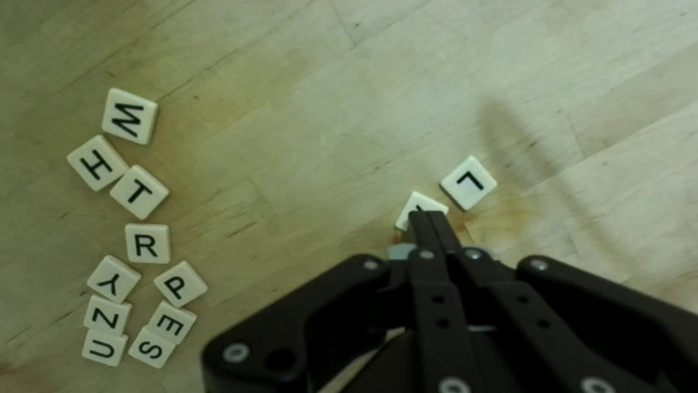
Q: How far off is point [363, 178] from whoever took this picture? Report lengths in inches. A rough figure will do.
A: about 7 inches
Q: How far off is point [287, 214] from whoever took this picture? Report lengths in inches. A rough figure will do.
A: about 7 inches
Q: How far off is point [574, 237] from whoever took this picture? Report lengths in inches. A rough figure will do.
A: about 8 inches
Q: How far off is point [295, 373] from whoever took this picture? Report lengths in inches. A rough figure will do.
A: about 3 inches
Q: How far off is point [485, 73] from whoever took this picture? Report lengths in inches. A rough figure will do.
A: about 7 inches
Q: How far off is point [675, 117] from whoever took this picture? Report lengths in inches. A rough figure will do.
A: about 7 inches
